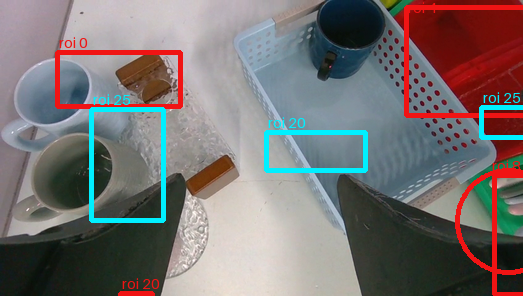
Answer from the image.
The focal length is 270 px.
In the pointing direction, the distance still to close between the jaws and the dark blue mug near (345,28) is 31.7 cm.
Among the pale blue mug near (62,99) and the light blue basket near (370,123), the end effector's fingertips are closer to the light blue basket.
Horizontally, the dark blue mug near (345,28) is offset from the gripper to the right.
